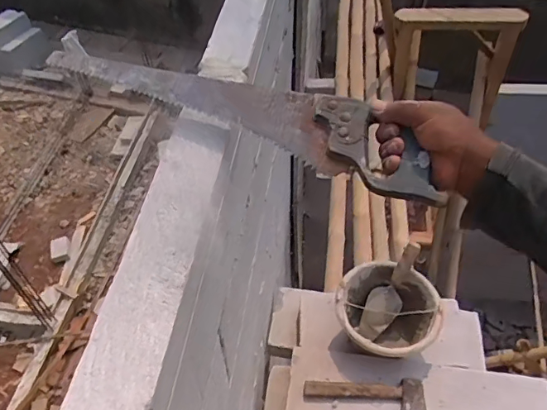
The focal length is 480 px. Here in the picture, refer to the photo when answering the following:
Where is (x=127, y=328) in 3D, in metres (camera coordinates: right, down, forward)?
(-0.131, 0.110, 0.425)

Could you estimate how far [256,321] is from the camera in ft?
4.23

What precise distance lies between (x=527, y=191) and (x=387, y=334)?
0.94m

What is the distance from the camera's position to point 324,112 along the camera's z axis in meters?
0.53

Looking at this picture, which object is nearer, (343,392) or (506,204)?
(506,204)

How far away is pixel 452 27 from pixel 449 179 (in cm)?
229.2

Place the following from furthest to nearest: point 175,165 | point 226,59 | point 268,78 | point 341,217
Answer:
point 341,217, point 268,78, point 226,59, point 175,165

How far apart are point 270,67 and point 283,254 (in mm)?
1210

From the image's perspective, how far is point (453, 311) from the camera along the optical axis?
1.38 m

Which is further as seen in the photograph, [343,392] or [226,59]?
[343,392]

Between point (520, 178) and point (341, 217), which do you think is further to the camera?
point (341, 217)

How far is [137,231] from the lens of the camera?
50.0cm

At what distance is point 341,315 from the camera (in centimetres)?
119.6

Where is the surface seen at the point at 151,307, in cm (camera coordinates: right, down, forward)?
(-11.2, 9.4, 43.9)

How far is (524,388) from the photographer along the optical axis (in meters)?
1.17

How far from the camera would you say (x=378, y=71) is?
260.1 centimetres

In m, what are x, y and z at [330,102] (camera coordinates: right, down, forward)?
(0.063, -0.114, 0.530)

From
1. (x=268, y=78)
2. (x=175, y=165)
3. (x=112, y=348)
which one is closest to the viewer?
(x=112, y=348)

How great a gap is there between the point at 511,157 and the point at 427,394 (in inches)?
34.16

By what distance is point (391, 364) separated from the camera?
119.2 centimetres

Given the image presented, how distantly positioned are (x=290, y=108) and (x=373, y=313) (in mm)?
894

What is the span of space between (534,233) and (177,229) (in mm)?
339

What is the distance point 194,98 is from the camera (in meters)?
0.58
